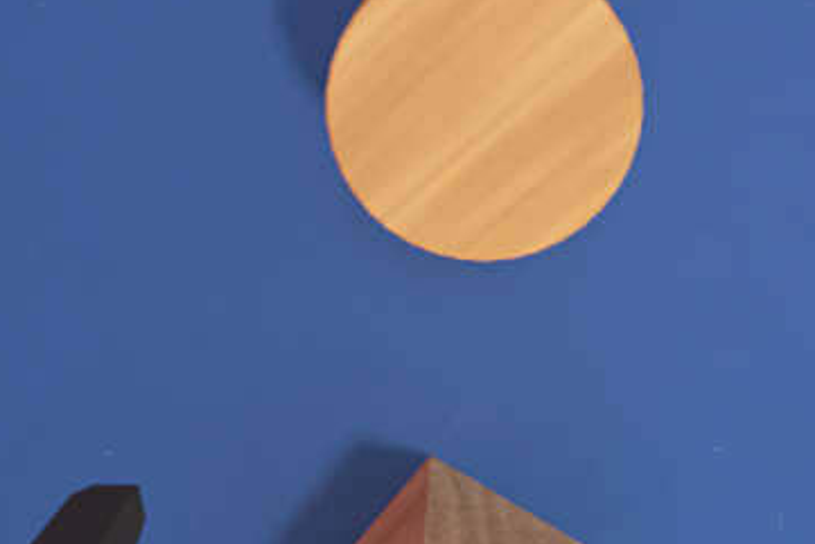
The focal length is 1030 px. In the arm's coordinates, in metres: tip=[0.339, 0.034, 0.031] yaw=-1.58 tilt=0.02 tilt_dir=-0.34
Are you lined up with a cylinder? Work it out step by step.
Cylinder: pixel (484, 93)
Spot straight below the gripper: (562, 113)
Error right in the image ≈ -0.013 m
Error up in the image ≈ 0.004 m
Image right, in the arm's axes = (cos(yaw), sin(yaw)) = (cos(-1.58), sin(-1.58)) = (-0.009, -1.000)
Image up, in the arm's axes = (-sin(yaw), cos(yaw)) = (1.000, -0.009)
Move = error right · image right + error up · image up = -0.013 · (-0.009, -1.000) + 0.004 · (1.000, -0.009) = (0.004, 0.013) m
New position = tip + move = (0.339, 0.034) + (0.004, 0.013) = (0.343, 0.047) m
Distance to move = √(0.004² + 0.013²) = 0.014 m
Lined up (within 0.02 m)? 0.014 < 0.02, so yes
